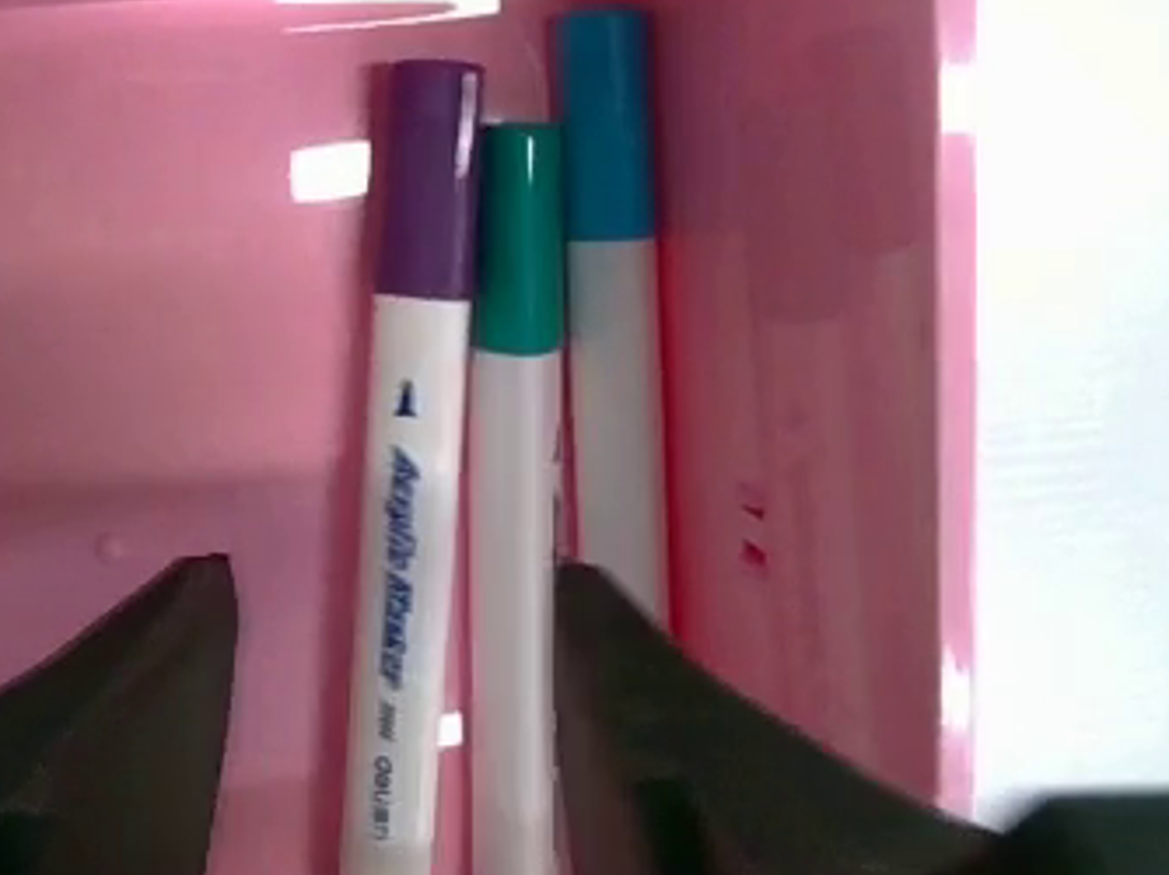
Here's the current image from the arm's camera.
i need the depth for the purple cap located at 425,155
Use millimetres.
176 millimetres
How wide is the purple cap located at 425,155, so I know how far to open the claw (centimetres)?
1.2 centimetres
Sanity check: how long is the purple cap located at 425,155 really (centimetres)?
3.0 centimetres
